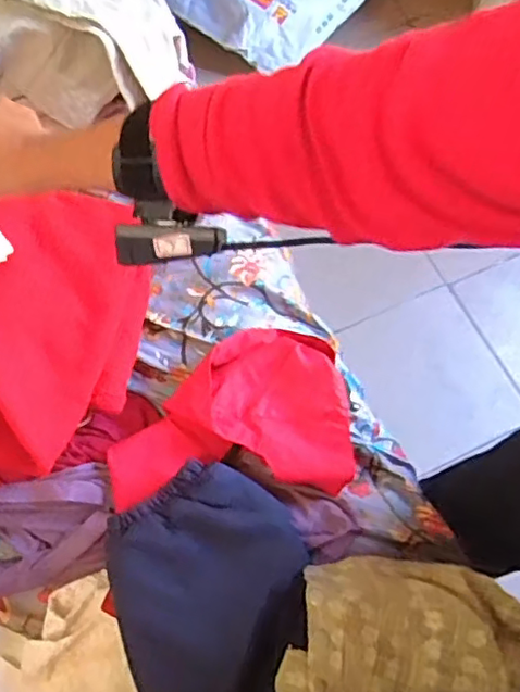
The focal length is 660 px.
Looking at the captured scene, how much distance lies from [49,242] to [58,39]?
0.210 m

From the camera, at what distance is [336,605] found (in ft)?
1.754

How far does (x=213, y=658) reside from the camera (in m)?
0.504

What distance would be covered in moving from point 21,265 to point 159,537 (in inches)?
10.31

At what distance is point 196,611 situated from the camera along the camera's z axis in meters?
0.516

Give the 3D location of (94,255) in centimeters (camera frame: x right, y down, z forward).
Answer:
(-16.2, -8.7, 61.1)

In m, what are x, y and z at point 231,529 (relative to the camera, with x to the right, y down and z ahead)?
(-0.029, 0.148, 0.546)

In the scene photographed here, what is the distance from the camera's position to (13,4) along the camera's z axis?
1.950 feet

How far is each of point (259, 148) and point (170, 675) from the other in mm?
379

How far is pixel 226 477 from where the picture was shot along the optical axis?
56.8 cm

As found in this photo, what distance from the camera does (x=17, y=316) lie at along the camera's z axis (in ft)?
1.761

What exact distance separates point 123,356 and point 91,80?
0.294 m

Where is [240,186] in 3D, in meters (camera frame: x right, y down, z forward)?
(-0.014, -0.090, 0.373)

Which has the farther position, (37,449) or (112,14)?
(112,14)

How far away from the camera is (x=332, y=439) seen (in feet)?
2.029

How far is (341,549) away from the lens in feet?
2.035

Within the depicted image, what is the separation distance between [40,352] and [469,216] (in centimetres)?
36.3

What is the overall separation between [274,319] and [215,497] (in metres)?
0.219

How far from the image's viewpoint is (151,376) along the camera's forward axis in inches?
25.24
